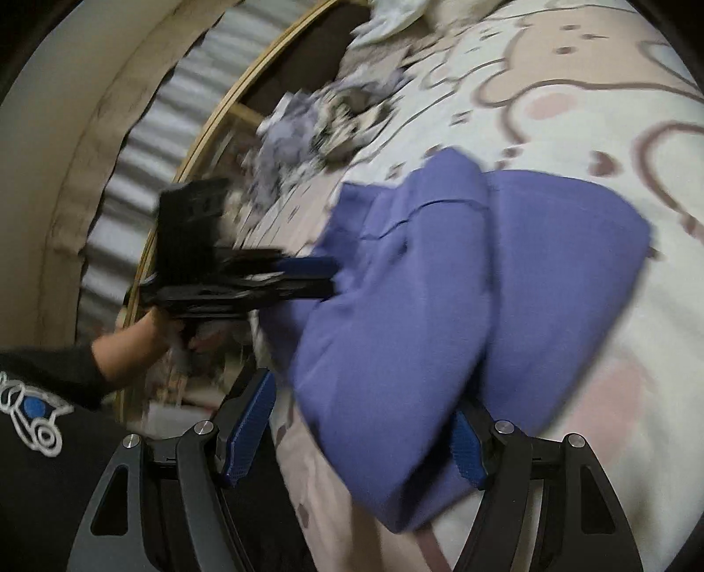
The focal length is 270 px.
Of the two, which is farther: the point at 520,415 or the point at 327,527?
the point at 327,527

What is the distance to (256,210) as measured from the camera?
0.70m

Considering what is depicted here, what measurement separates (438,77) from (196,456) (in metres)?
0.51

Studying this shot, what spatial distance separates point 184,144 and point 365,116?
84.6 centimetres

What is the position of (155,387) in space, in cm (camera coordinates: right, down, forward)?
(-82.7, 35.3, 86.4)

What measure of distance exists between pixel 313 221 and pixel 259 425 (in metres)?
0.34

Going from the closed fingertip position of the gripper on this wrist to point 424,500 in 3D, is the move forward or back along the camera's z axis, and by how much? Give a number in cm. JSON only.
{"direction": "back", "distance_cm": 3.6}

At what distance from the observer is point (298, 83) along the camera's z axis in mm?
646

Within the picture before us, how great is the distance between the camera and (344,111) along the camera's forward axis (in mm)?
417

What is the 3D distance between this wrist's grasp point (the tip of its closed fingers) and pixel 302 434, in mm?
108

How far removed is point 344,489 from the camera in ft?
0.46

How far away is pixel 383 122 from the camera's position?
1.221ft

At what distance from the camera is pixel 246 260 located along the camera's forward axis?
0.24 metres

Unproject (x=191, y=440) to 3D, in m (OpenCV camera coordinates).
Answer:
(-0.052, 0.044, 0.067)

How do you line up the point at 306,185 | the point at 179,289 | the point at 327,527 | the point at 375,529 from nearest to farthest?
the point at 375,529 → the point at 327,527 → the point at 179,289 → the point at 306,185

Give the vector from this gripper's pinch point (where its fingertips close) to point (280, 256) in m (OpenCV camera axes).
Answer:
(-0.071, -0.079, 0.118)

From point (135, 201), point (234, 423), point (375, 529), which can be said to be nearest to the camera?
point (234, 423)

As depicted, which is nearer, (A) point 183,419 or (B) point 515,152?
(B) point 515,152

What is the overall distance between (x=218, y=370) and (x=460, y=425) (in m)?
1.10

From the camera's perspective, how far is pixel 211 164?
0.70 m

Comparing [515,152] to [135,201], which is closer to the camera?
[515,152]

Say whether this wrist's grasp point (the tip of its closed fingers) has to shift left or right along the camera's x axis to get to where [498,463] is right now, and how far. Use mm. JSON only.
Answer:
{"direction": "right", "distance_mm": 38}

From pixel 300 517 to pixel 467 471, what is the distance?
0.17 m

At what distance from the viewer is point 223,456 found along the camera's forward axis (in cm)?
6.5

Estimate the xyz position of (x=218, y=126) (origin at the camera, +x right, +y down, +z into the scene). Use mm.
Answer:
(-405, -521, 604)

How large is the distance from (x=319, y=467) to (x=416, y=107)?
1.449 feet

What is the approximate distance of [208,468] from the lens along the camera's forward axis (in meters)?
0.06
